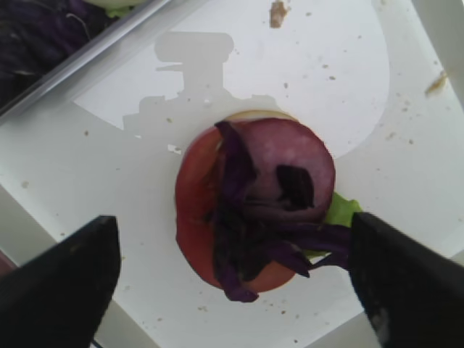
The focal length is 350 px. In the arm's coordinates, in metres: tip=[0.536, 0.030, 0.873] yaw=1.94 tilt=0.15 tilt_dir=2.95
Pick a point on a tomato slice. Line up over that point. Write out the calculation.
Tomato slice: at (193, 217)
Where the gripper would land: (228, 204)
Error right in the picture ≈ -0.016 m
Error up in the picture ≈ -0.015 m
Picture right, in the arm's axes = (cos(yaw), sin(yaw)) = (cos(1.94), sin(1.94)) = (-0.361, 0.933)
Picture up, in the arm's axes = (-sin(yaw), cos(yaw)) = (-0.933, -0.361)
Move = error right · picture right + error up · picture up = -0.016 · (-0.361, 0.933) + (-0.015) · (-0.933, -0.361) = (0.020, -0.010) m
New position = tip + move = (0.536, 0.030) + (0.020, -0.010) = (0.556, 0.020) m
Distance to move = √(0.020² + (-0.010)²) = 0.022 m
Lined up to begin with (within 0.02 m)? 0.022 ≥ 0.02, so no
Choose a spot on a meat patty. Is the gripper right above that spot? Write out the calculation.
Meat patty: at (290, 156)
Where the gripper would land: (228, 204)
Error right in the picture ≈ 0.029 m
Error up in the picture ≈ 0.018 m
Picture right, in the arm's axes = (cos(yaw), sin(yaw)) = (cos(1.94), sin(1.94)) = (-0.361, 0.933)
Picture up, in the arm's axes = (-sin(yaw), cos(yaw)) = (-0.933, -0.361)
Move = error right · picture right + error up · picture up = 0.029 · (-0.361, 0.933) + 0.018 · (-0.933, -0.361) = (-0.027, 0.021) m
New position = tip + move = (0.536, 0.030) + (-0.027, 0.021) = (0.509, 0.051) m
Distance to move = √((-0.027)² + 0.021²) = 0.034 m
Lined up (within 0.02 m)? 0.034 ≥ 0.02, so no
